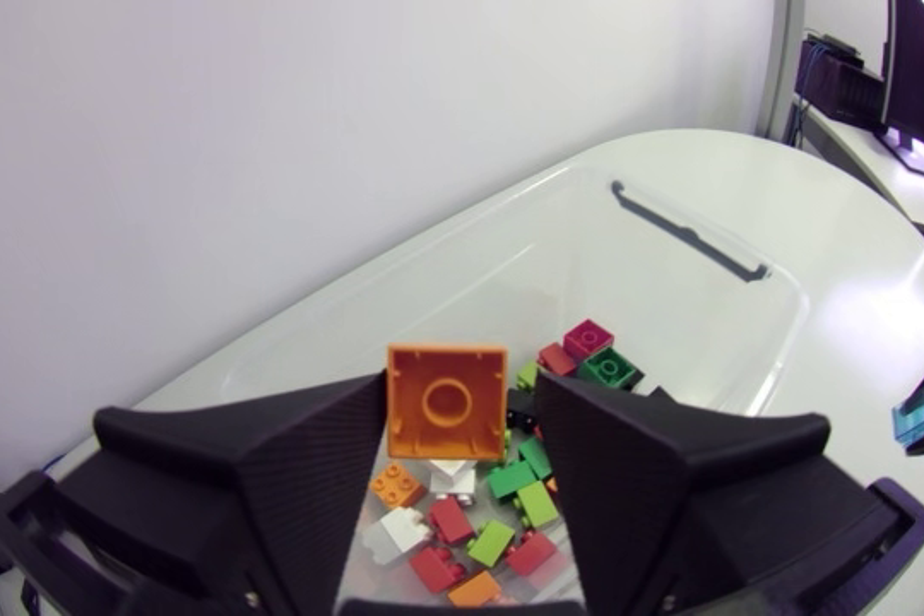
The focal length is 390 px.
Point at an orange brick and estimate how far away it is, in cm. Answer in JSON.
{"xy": [445, 384], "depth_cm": 9.8}
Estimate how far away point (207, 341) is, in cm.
41.5
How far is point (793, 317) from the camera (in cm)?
14.2
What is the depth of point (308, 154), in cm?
38.3
